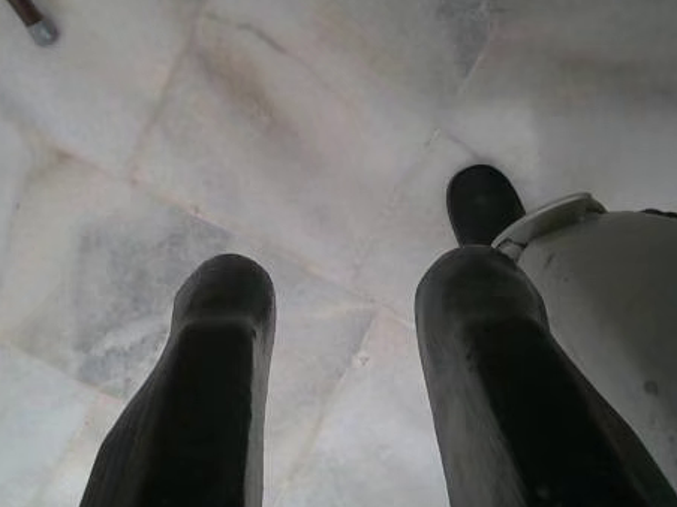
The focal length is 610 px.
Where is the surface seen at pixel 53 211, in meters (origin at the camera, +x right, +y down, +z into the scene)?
(-0.299, -0.044, 0.622)

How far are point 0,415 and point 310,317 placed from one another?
38.0 cm

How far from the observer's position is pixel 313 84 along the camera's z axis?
1.876ft

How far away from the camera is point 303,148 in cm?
58.3

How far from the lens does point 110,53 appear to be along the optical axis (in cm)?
58.6

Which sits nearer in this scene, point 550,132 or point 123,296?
point 550,132

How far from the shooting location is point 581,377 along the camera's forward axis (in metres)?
0.072

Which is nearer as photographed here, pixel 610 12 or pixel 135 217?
pixel 610 12

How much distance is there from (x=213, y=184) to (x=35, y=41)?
22.9cm

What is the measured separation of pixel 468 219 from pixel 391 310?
0.118 meters

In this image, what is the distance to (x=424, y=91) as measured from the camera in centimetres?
56.2

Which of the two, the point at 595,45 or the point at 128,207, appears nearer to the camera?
the point at 595,45

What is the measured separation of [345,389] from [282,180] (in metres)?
0.219

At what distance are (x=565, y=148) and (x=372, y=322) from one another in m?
0.238

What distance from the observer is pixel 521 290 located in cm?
8.7

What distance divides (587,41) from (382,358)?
1.120 feet

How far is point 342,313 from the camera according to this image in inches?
23.84

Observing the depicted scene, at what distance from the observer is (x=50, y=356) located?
0.649 metres

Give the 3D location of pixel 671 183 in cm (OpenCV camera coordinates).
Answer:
(29.0, -6.1, 54.8)

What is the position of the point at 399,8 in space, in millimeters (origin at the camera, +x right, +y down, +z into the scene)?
(54, -220, 553)

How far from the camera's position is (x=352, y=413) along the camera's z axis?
62.1cm
